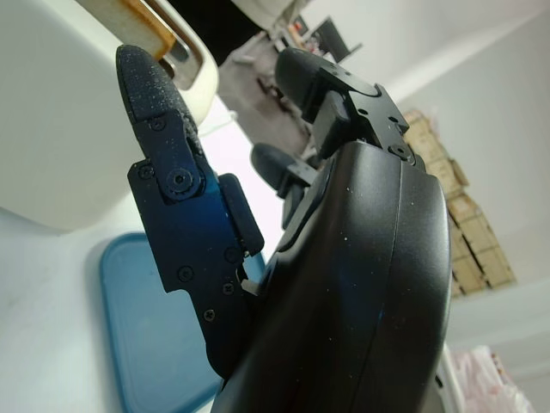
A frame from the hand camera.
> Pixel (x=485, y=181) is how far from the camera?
3357 millimeters
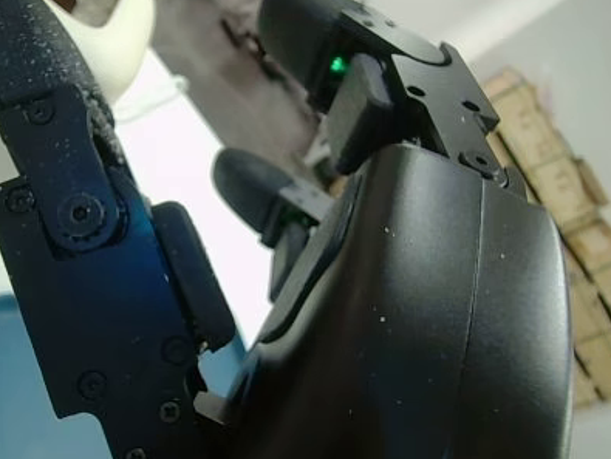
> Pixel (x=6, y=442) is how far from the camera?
191 millimeters
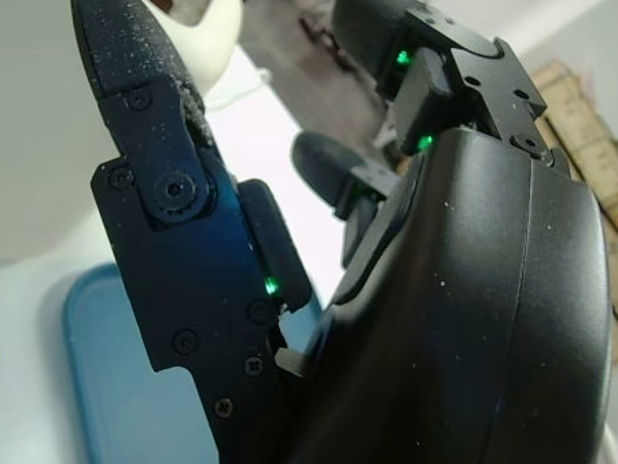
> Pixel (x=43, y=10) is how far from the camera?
123 millimeters
